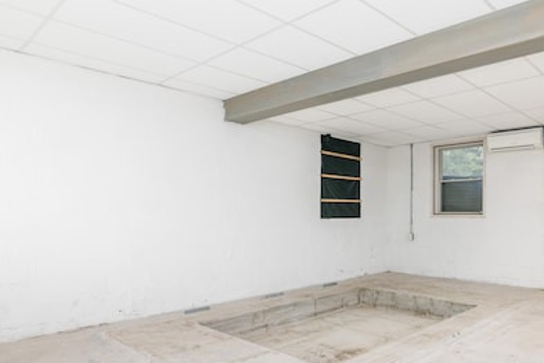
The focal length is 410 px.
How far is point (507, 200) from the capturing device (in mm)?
5943

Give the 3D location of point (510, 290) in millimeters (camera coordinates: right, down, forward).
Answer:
(3484, 1589, 5398)

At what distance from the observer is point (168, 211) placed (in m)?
4.82

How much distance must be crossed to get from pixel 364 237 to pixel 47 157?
502cm

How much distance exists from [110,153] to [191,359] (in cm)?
232

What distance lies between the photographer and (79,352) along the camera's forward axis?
348cm

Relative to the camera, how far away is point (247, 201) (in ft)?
18.2

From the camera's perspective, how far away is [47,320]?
404cm

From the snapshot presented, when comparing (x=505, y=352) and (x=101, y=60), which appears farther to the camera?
(x=101, y=60)

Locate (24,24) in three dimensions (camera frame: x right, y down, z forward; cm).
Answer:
(-180, -115, 341)

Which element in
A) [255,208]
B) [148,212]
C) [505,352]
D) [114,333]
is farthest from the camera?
[255,208]

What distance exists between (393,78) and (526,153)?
3.78m

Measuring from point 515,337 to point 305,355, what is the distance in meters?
2.11

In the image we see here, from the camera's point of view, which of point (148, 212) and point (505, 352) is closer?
point (505, 352)

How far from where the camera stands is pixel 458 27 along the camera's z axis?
2.88 m

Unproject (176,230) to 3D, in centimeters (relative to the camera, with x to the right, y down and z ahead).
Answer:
(-107, 58, 488)

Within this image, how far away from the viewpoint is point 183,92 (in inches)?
196

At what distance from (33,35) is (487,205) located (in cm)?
615

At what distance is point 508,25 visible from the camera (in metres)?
2.60

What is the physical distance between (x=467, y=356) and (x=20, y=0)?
13.5 ft

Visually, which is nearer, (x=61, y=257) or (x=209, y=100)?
(x=61, y=257)

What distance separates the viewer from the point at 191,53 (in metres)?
3.77

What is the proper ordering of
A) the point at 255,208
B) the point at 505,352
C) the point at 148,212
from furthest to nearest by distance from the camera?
1. the point at 255,208
2. the point at 148,212
3. the point at 505,352
